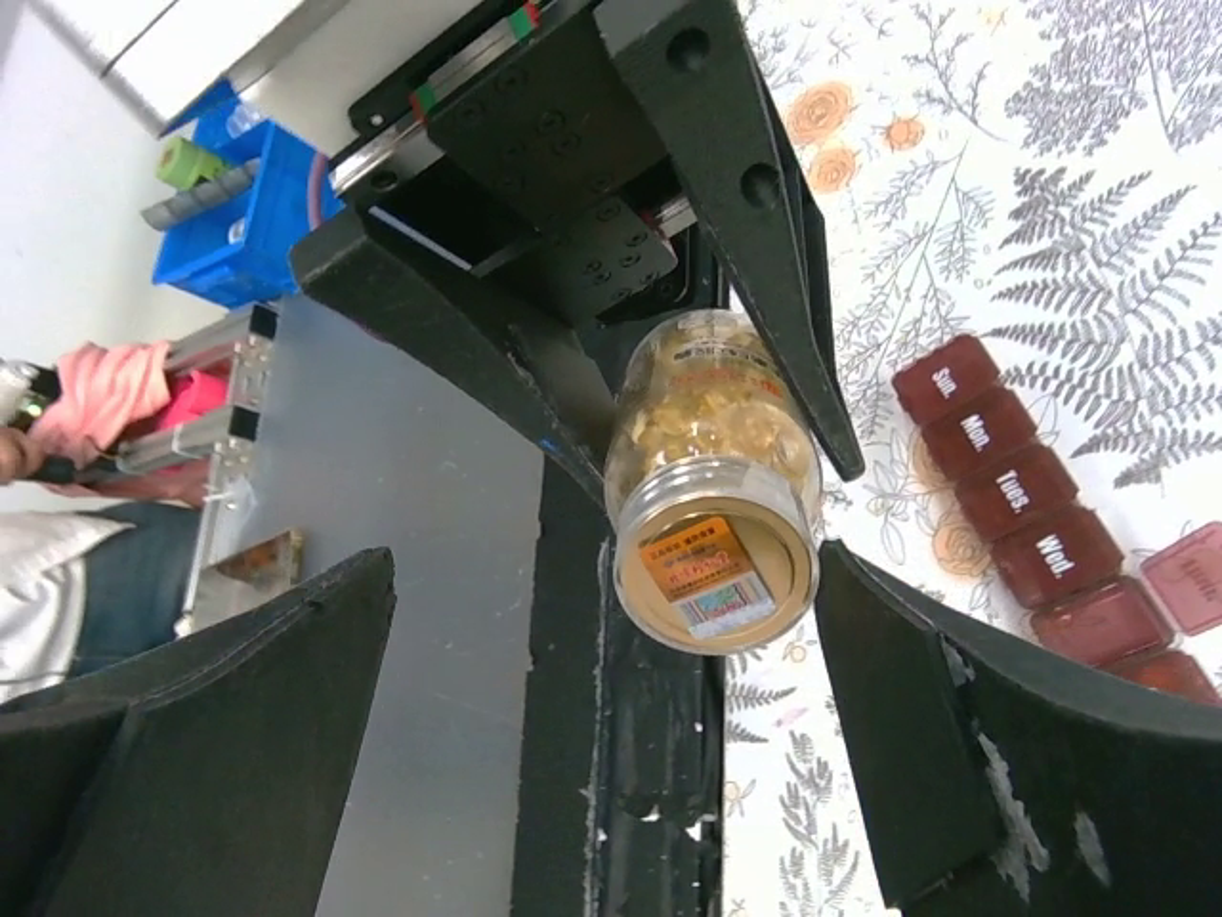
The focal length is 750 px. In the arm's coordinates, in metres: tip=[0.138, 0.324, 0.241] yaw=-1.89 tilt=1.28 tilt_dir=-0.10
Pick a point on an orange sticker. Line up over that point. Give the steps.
Orange sticker: pixel (697, 558)
Spot straight below the gripper: (610, 564)
Offset right in the picture ≈ 0.018 m
Offset up in the picture ≈ 0.000 m
Picture right, in the arm's axes = (cos(yaw), sin(yaw)) = (cos(-1.89), sin(-1.89)) = (-0.314, -0.949)
Picture up, in the arm's axes = (-sin(yaw), cos(yaw)) = (0.949, -0.314)
Move = offset right * picture right + offset up * picture up = 0.018 * (-0.314, -0.949) + 0.000 * (0.949, -0.314) = (-0.006, -0.017) m
Target = tip + move = (0.138, 0.324) + (-0.006, -0.017) = (0.132, 0.307) m
Length of the move = sqrt((-0.006)^2 + (-0.017)^2) = 0.018 m
Lined up before the move (within 0.02 m)? 0.018 < 0.02, so yes
